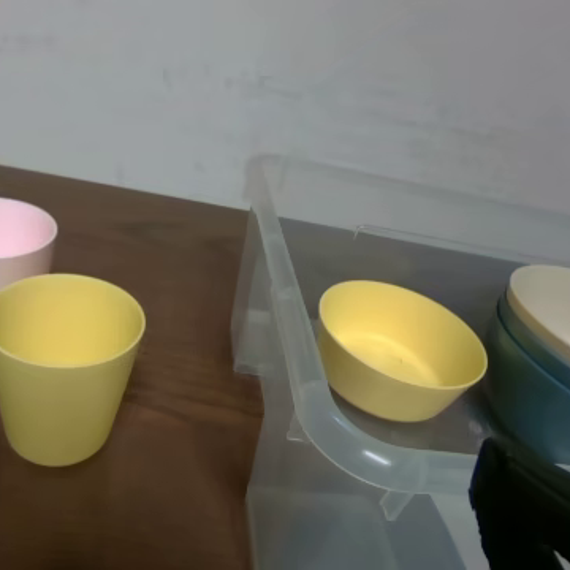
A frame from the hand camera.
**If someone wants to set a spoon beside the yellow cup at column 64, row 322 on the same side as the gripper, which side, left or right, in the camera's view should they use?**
right

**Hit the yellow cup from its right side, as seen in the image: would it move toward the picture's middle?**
no

